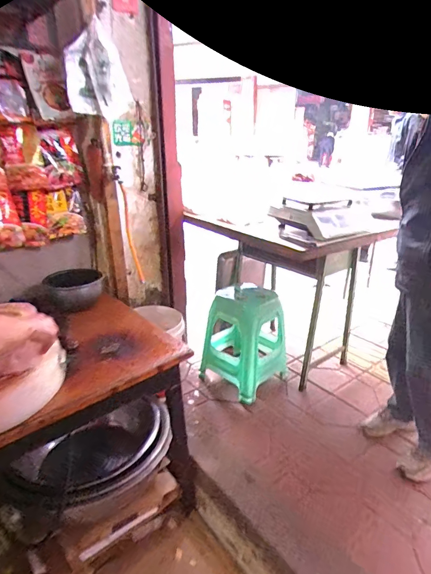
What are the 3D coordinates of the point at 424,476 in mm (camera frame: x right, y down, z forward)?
(741, 672, 1315)

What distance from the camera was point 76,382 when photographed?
1.057 m

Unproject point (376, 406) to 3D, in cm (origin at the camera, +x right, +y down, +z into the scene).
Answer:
(71.0, 52.6, 163.4)

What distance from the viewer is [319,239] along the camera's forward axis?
134.3 centimetres

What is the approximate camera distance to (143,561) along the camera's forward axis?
1.276 metres

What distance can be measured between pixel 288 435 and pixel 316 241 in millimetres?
796

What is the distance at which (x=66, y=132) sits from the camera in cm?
144.1

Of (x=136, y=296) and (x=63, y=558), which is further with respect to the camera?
(x=136, y=296)

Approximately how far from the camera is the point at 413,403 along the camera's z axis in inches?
53.00

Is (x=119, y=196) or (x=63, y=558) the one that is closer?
(x=63, y=558)

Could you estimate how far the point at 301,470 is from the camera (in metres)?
1.375

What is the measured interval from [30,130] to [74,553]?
144.0cm

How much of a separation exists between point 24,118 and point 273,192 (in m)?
1.166

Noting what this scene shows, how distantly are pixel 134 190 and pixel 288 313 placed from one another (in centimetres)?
114.6

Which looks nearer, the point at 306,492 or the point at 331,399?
the point at 306,492

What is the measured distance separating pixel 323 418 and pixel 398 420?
296mm

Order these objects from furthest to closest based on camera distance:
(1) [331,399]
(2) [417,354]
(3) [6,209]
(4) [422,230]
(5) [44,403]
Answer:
(1) [331,399] > (3) [6,209] > (2) [417,354] > (4) [422,230] > (5) [44,403]

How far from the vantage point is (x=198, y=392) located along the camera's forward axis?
1744 mm

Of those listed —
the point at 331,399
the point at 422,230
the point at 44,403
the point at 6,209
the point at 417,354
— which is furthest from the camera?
the point at 331,399

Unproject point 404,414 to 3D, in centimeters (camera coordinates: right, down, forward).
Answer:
(74.5, 50.2, 146.4)

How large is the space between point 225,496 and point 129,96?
5.100ft

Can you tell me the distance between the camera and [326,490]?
130.6cm

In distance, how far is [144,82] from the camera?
61.49 inches
